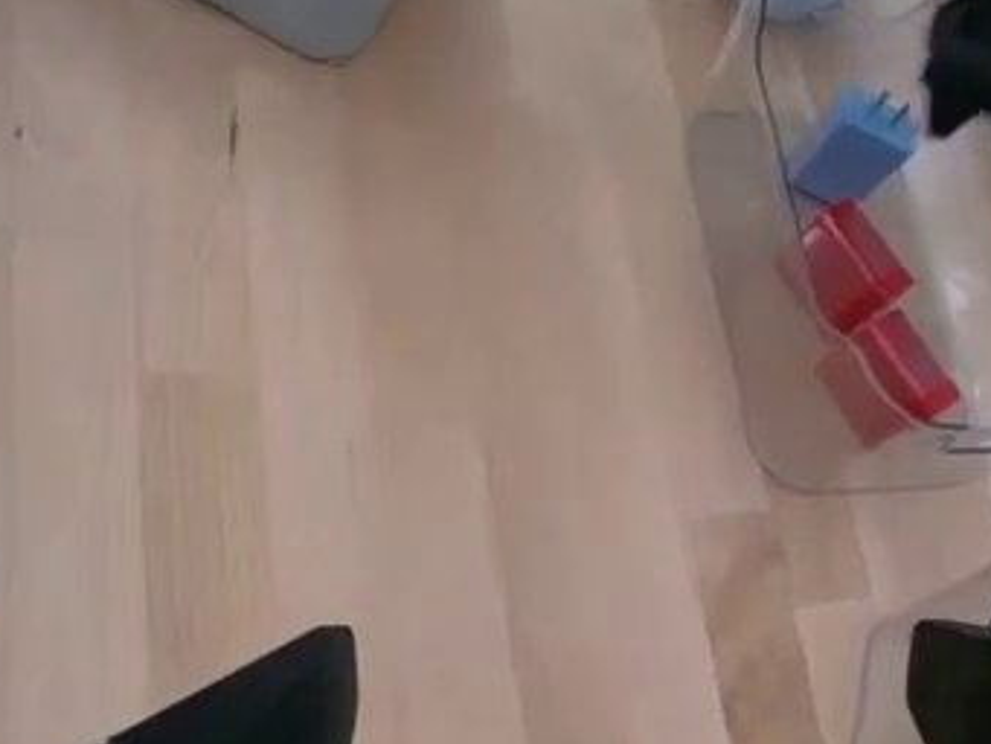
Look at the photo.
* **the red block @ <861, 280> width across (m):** 0.06
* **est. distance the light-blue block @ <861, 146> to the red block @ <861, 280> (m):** 0.08
